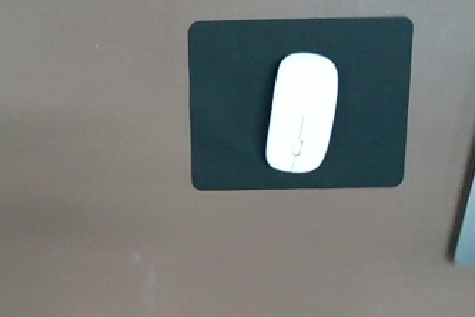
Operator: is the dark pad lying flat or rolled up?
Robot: It's lying flat.
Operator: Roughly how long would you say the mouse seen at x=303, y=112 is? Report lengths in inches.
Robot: 4.4 inches
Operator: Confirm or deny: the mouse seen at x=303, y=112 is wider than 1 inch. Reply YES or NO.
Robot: YES
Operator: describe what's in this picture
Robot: A white computer mouse sits on a dark rectangular mouse pad on a brownish surface, with part of a grey object at the right edge.
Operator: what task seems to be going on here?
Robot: No clear action is underway, though it could be a setup for picking up or moving the mouse.
